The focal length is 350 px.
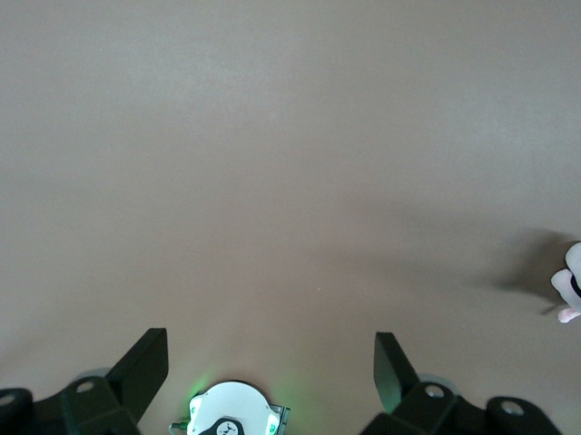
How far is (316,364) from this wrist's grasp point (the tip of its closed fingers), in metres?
0.552

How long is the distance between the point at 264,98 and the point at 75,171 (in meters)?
0.354

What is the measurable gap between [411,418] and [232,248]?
549 millimetres

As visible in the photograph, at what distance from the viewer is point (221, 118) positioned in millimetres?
568

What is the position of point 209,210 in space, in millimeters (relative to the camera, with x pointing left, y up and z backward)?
(145, 19, -609)

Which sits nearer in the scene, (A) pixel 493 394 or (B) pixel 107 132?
(B) pixel 107 132

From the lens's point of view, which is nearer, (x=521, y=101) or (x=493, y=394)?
(x=521, y=101)

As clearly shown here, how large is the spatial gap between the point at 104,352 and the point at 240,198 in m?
0.427

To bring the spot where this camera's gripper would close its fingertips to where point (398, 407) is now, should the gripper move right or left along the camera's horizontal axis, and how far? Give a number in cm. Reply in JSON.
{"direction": "right", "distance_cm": 4.1}

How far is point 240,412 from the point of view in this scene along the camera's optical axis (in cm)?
67.8

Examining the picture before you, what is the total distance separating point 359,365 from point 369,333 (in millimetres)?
71

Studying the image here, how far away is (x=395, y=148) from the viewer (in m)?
0.562

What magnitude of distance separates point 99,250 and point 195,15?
436 millimetres

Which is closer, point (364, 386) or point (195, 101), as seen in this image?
point (195, 101)

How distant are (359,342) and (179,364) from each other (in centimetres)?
35.4

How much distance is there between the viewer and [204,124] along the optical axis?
22.53 inches

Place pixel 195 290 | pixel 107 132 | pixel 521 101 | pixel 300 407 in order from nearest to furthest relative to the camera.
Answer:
pixel 521 101 → pixel 107 132 → pixel 195 290 → pixel 300 407

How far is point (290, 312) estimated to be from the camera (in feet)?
2.124

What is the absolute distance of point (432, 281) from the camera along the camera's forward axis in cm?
61.3

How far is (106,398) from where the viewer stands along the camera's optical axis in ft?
0.327

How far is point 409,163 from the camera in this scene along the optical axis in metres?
0.566

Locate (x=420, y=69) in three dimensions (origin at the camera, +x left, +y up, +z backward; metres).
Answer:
(-0.193, 0.231, -0.530)

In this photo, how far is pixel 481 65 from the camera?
523 mm

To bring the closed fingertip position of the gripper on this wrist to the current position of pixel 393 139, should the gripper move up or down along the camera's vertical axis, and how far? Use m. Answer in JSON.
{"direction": "up", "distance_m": 0.193}

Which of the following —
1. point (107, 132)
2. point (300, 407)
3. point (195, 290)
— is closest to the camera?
point (107, 132)

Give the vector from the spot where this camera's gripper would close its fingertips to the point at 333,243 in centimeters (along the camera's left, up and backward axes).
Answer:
(-8.0, 2.4, -44.4)

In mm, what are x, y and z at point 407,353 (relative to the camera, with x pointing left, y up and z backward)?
(-212, -247, -651)
